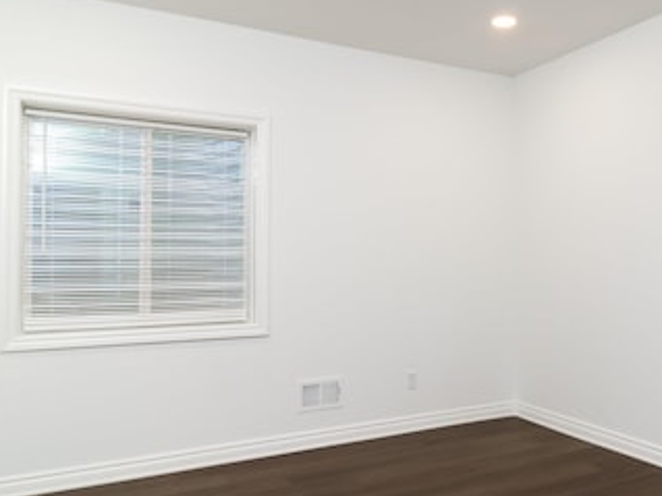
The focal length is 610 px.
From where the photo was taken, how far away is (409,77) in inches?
173

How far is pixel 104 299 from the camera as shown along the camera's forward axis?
3867 mm

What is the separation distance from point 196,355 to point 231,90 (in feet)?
5.37

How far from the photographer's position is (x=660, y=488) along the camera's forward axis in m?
2.96

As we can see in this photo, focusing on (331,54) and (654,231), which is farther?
(331,54)

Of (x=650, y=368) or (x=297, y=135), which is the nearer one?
(x=650, y=368)

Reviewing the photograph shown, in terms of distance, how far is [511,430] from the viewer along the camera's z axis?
13.8 feet

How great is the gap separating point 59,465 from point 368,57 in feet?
10.1

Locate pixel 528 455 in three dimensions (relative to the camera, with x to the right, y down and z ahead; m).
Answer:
(1.24, 1.31, 3.64)

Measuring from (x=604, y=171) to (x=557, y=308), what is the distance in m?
1.06

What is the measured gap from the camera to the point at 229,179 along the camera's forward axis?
4.12m

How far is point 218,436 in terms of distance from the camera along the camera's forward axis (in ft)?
12.8

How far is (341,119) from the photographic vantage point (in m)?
4.21

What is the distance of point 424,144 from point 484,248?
92 centimetres

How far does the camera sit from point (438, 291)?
4425 millimetres

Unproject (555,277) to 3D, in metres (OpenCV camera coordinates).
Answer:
(1.65, 0.21, 4.23)

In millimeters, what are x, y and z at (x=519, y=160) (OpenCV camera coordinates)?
(1502, -692, 4621)

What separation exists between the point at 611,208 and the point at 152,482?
126 inches

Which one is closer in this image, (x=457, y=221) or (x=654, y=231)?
(x=654, y=231)

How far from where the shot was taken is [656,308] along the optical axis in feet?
11.0

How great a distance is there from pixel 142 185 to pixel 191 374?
117cm
